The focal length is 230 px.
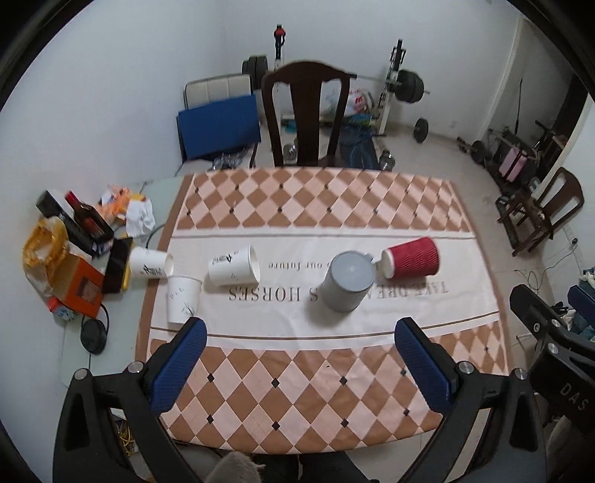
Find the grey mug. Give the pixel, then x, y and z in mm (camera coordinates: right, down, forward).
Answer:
(348,282), at (81, 51, 368)

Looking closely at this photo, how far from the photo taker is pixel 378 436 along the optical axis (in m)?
0.310

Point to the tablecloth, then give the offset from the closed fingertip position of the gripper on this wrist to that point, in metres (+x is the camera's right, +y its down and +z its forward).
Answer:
(298, 334), offset (-0.002, 0.125, 0.290)

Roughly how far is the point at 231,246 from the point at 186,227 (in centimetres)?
14.7

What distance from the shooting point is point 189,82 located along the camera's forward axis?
3.283 feet

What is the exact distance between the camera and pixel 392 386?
36.4 centimetres

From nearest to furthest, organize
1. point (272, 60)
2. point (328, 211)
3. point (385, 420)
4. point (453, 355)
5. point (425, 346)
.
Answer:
point (425, 346) < point (385, 420) < point (453, 355) < point (328, 211) < point (272, 60)

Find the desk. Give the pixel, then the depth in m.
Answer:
(112, 327), 0.397 m

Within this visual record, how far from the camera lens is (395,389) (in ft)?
1.182

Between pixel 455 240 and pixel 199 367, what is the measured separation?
71.6cm

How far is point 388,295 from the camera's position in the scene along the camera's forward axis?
1.521 ft

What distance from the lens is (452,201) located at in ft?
2.046

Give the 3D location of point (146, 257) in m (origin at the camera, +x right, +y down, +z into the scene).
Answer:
(-0.338, 0.011, 0.423)

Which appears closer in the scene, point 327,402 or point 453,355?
point 327,402

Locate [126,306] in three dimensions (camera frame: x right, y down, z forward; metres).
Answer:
(-0.420, 0.132, 0.429)

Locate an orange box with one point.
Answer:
[80,284]

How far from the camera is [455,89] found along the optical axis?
163.5 centimetres

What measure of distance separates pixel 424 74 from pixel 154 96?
97.34 inches

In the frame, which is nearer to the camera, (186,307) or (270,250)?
(186,307)

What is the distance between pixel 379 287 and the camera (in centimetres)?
47.3

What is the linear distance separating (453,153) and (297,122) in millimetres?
2331

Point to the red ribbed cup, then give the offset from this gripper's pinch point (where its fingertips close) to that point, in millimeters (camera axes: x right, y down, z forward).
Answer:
(411, 258), offset (231, -21, 299)

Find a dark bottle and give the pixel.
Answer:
(84, 217)
